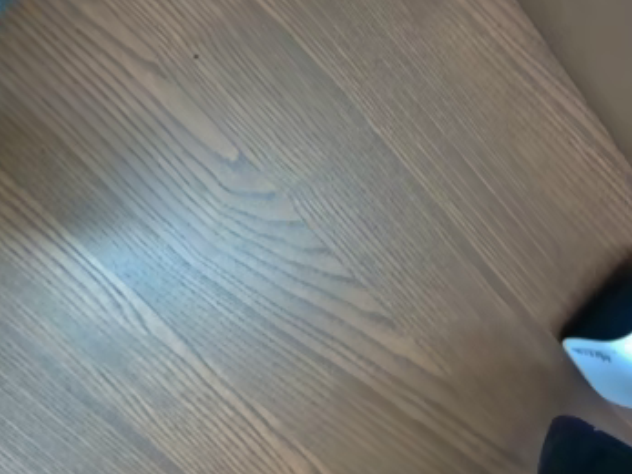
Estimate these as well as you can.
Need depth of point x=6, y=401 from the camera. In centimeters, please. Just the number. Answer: 37
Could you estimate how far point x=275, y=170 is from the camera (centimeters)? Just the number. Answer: 43
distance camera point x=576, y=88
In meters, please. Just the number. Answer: 0.54
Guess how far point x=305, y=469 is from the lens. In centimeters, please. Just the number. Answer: 47
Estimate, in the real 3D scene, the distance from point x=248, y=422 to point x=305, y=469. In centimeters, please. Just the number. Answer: 6
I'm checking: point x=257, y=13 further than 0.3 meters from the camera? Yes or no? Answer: Yes.
